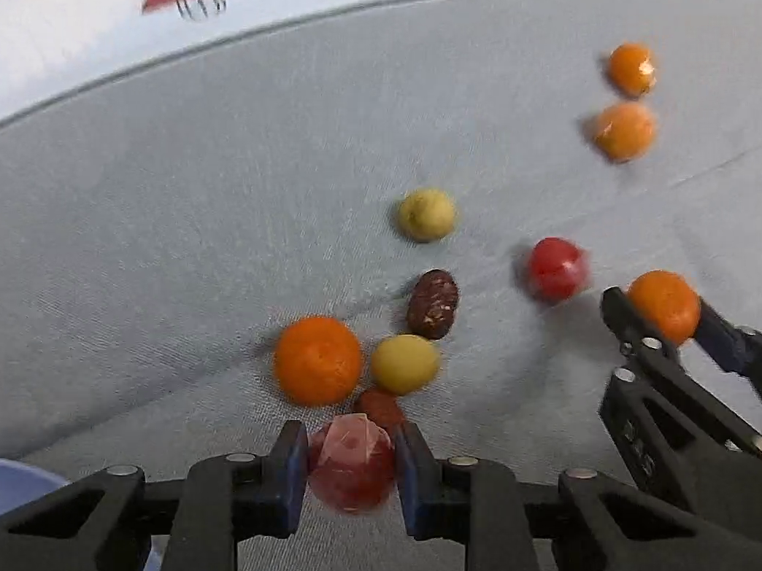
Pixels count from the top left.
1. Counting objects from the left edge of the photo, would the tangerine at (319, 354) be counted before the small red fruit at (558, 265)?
yes
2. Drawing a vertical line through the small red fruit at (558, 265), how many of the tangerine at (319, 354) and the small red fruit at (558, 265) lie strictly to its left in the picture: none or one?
one
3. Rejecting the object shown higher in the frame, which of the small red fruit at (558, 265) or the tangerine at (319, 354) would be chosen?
the tangerine
